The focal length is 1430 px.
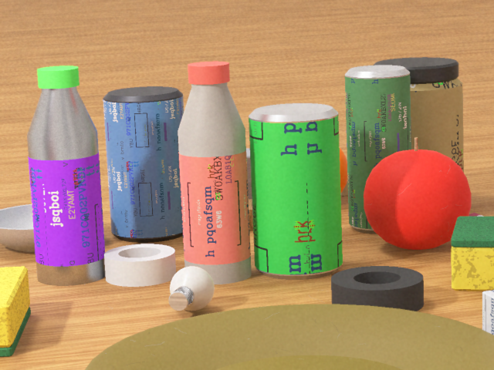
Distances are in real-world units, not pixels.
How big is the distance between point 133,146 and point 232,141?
155mm

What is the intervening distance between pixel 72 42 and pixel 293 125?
6.320 ft

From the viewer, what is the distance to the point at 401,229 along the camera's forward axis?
1089 mm

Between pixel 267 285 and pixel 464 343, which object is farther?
pixel 267 285

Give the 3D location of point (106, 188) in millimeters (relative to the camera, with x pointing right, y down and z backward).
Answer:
(-139, 3, -1410)

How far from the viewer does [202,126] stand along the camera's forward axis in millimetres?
1025

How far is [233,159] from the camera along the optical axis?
3.385 feet

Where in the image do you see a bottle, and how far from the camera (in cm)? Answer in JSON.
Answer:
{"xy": [214, 177], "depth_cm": 102.9}

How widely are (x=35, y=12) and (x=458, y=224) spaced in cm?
280.1

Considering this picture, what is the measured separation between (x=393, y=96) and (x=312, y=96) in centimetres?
83.0

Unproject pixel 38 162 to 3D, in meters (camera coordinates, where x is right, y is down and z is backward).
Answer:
(-0.152, -0.017, -1.046)

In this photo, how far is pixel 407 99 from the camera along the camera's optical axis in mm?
1164

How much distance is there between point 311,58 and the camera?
242.6 cm

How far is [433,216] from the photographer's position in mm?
1082

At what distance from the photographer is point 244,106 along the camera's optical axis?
6.277 feet

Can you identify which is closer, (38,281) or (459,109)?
(38,281)

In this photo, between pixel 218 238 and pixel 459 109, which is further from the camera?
pixel 459 109

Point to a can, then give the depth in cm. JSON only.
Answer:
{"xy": [143, 163], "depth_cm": 116.3}

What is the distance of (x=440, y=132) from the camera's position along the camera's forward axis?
1229 millimetres
